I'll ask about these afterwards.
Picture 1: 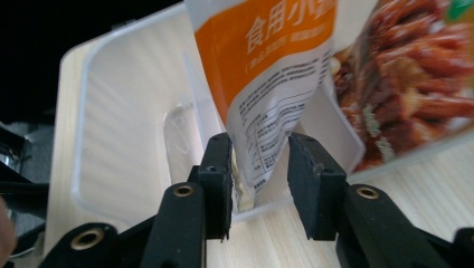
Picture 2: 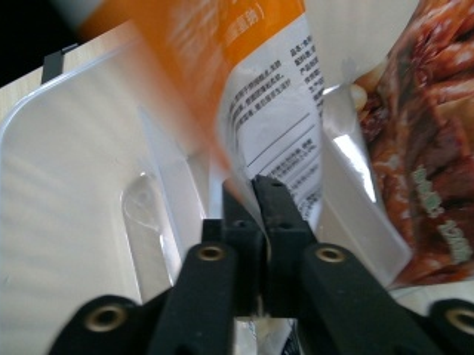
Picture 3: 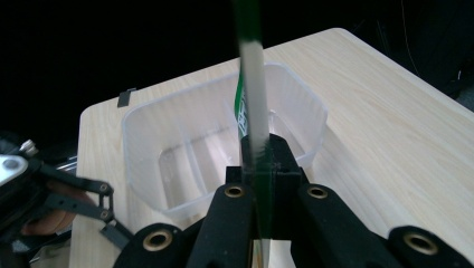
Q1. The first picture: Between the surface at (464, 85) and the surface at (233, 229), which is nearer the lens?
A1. The surface at (464, 85) is closest.

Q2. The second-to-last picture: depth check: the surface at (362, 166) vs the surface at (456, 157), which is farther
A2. That would be the surface at (362, 166).

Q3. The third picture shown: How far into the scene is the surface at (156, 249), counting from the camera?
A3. Roughly 5.3 cm from the viewpoint.

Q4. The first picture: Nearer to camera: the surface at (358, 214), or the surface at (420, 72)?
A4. It looks like the surface at (358, 214) is nearer.

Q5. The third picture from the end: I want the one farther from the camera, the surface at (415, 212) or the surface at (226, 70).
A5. Looks like the surface at (415, 212).

